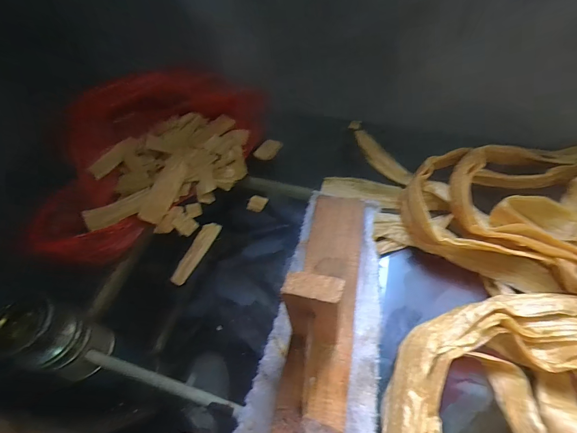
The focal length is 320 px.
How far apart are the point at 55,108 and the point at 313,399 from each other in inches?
17.78

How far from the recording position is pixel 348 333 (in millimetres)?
302

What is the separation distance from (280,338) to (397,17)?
1.316 feet

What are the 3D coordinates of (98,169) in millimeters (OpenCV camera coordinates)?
(-278, -69, 464)

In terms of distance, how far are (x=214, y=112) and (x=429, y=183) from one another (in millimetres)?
339

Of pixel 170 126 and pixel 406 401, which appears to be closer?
pixel 406 401

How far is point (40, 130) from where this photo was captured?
14.40 inches

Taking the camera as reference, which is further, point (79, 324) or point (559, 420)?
point (79, 324)

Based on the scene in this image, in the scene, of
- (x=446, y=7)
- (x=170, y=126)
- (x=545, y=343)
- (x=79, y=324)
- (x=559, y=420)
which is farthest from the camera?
(x=170, y=126)

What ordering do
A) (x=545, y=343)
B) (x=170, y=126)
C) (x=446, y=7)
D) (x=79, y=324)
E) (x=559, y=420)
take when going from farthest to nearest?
(x=170, y=126) > (x=79, y=324) > (x=446, y=7) > (x=545, y=343) > (x=559, y=420)

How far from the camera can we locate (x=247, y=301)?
0.355 metres

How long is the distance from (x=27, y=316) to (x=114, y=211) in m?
0.165

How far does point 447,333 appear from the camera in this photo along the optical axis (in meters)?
0.289

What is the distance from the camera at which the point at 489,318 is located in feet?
0.958

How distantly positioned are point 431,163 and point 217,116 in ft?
1.074

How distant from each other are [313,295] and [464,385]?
313 mm

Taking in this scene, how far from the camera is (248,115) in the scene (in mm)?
515

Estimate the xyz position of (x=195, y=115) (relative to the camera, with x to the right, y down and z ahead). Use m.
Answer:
(-0.146, -0.158, 0.495)

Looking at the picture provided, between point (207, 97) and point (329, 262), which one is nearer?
point (329, 262)

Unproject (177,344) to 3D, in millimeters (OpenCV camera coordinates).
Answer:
(-233, 270, 668)

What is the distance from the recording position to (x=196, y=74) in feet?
1.703

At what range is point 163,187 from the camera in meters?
0.427

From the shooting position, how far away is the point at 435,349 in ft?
0.916
